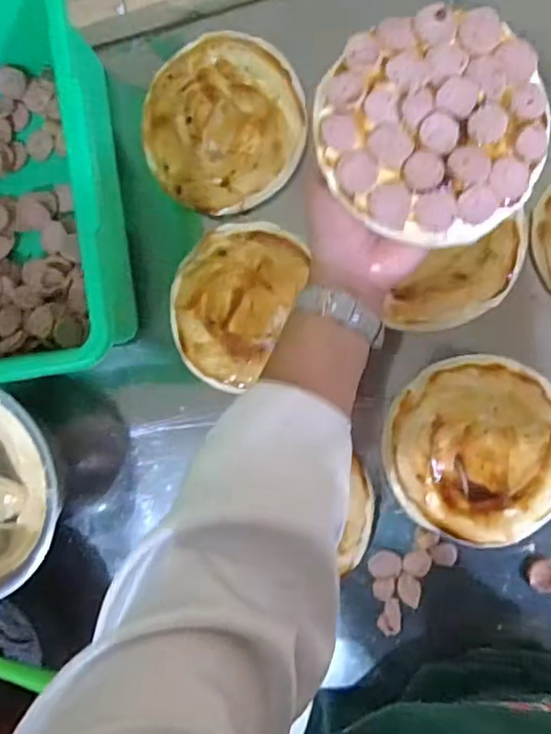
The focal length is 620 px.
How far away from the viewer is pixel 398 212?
0.396 meters

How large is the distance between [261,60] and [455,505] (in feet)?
1.329

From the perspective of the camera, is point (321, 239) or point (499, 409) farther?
point (499, 409)

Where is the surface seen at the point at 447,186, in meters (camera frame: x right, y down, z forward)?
(0.108, -0.114, 0.389)

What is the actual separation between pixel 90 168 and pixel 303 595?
331 millimetres

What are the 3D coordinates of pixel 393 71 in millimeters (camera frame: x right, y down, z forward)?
(76, -191, 397)

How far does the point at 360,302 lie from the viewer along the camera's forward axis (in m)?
0.413

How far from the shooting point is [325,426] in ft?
1.205

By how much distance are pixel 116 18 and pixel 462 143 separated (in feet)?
1.160

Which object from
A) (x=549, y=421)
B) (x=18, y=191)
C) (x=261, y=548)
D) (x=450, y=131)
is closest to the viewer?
(x=261, y=548)

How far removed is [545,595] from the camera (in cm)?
50.1

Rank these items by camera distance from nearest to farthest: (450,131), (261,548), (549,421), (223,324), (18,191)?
(261,548) → (450,131) → (549,421) → (223,324) → (18,191)

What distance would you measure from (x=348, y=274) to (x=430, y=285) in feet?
0.390

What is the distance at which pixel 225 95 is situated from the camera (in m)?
0.541

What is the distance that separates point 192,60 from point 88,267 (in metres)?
0.227

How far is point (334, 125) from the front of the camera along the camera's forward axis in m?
0.392

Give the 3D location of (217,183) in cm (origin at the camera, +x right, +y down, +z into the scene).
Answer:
(-5.2, -16.4, 55.0)

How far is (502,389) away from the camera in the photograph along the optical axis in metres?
0.482

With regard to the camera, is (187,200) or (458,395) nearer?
(458,395)

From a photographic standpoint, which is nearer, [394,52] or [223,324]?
[394,52]

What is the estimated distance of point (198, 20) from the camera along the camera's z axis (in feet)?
1.844

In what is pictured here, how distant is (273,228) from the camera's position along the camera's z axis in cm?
53.9

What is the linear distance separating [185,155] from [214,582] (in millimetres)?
385
